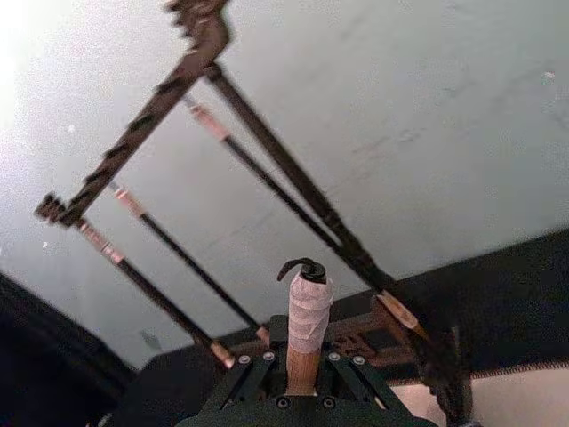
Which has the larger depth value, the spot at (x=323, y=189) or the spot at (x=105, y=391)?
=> The more distant is the spot at (x=105, y=391).
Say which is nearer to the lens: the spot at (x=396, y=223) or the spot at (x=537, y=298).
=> The closer one is the spot at (x=537, y=298).
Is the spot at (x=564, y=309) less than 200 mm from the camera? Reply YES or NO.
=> NO
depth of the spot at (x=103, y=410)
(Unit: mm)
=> Approximately 935 mm.
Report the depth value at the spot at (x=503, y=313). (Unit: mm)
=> It's about 332 mm away.
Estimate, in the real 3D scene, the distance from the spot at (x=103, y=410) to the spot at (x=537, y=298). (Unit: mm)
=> 1048 mm
